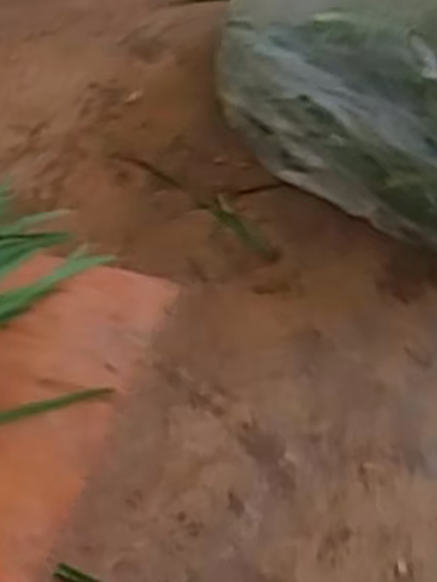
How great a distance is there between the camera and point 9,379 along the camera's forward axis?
1.891ft

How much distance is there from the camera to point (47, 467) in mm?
527

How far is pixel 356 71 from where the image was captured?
92.7cm

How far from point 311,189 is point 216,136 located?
0.413ft

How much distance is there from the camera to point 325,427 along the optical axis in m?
0.807

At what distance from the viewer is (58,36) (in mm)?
1161

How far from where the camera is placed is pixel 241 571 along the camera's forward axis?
0.719 meters

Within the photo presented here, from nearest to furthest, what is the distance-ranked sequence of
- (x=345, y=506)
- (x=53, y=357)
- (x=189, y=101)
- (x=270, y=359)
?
1. (x=53, y=357)
2. (x=345, y=506)
3. (x=270, y=359)
4. (x=189, y=101)

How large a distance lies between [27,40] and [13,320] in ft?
2.128

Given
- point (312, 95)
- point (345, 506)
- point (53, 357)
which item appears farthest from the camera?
point (312, 95)

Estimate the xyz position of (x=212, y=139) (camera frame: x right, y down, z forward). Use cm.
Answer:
(-0.6, -16.7, 103.7)

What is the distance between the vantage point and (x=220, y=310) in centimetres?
91.2

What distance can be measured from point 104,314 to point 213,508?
0.765 ft

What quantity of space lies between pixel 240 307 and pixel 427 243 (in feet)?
0.667

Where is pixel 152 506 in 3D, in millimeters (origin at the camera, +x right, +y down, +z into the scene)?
(-55, 181, 768)

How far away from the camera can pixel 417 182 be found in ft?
2.890

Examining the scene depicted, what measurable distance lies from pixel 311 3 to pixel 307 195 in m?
0.196

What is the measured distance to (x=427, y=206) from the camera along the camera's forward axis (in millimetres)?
896

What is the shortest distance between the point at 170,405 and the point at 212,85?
40.3 centimetres

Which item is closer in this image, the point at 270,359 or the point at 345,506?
the point at 345,506

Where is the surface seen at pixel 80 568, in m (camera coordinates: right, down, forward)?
(-0.111, 0.224, 0.740)

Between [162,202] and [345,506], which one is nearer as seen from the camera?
[345,506]

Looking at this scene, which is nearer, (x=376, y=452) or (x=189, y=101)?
(x=376, y=452)
